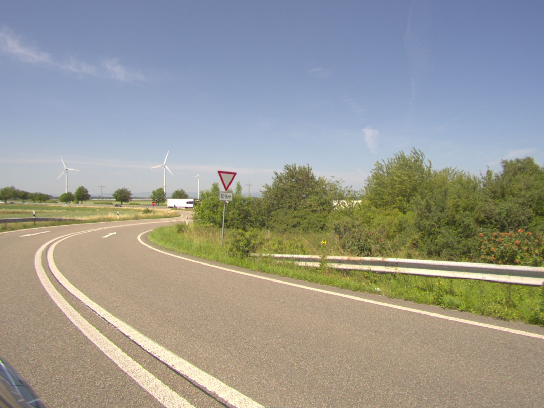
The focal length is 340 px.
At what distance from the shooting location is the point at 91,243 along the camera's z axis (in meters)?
17.0

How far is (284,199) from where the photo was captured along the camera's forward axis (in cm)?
4070

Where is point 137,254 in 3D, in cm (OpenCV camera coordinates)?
(-493, 182, 1253)

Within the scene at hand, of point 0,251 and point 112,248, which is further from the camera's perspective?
point 112,248

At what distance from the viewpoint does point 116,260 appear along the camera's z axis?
426 inches

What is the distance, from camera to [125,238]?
2093 centimetres

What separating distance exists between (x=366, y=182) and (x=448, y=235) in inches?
971

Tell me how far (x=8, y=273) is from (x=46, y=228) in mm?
22186

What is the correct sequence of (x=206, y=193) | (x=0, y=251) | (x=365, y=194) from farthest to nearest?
(x=365, y=194)
(x=206, y=193)
(x=0, y=251)

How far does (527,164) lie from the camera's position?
188 feet

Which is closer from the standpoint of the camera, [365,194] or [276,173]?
[365,194]

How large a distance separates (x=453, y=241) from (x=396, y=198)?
20.7 m

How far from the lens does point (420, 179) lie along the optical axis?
111 ft

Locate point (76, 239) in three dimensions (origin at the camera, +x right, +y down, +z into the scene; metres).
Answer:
(-11.03, 1.93, 19.26)

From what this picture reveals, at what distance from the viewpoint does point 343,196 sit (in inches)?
1475

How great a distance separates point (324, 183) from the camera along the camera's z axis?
39.1 metres

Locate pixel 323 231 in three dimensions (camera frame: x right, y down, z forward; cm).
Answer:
(531, 274, 3493)

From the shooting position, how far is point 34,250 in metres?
13.4

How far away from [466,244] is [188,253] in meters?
11.7

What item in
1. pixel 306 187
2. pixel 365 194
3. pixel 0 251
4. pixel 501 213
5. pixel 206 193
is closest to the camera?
pixel 0 251

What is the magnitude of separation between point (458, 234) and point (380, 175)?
20.4 m

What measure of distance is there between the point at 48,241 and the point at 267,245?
1249cm

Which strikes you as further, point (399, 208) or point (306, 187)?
point (306, 187)
